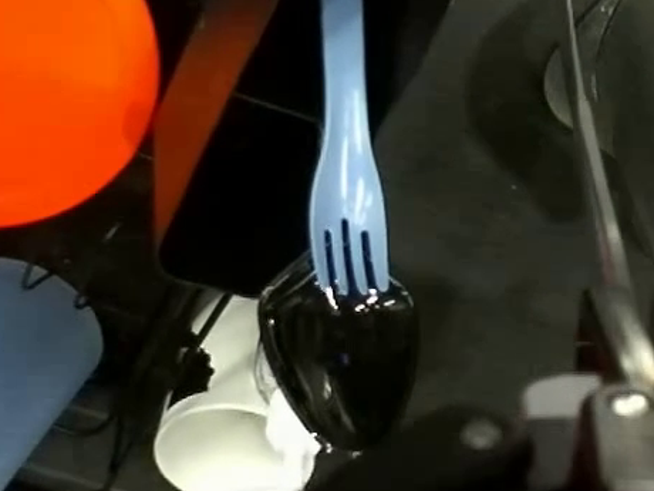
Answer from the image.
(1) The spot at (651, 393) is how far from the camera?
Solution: 12.6 cm
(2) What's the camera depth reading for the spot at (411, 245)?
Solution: 60.0 cm
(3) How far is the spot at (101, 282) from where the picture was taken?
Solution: 56.6 cm
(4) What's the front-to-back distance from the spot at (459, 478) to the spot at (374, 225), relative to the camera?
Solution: 25.2 cm
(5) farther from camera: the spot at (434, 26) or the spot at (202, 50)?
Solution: the spot at (202, 50)
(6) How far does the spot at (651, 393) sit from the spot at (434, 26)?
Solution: 24.3 cm
